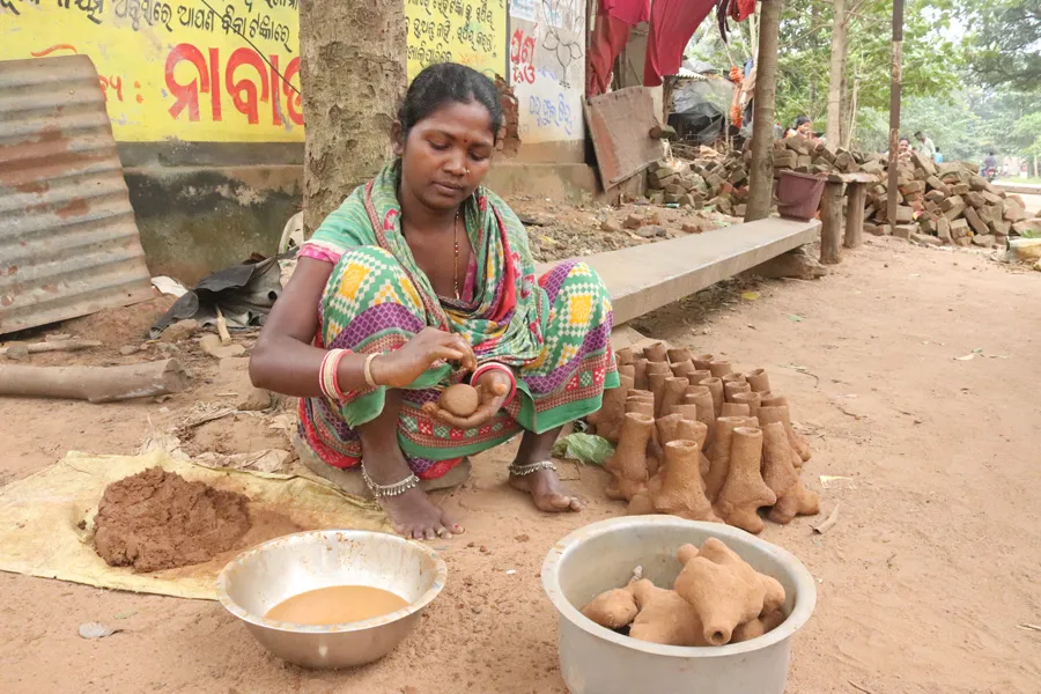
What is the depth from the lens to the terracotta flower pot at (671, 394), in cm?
289.5
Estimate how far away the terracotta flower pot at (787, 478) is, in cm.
250.4
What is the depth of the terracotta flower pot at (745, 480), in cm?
240.2
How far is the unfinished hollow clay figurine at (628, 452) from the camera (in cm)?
255.1
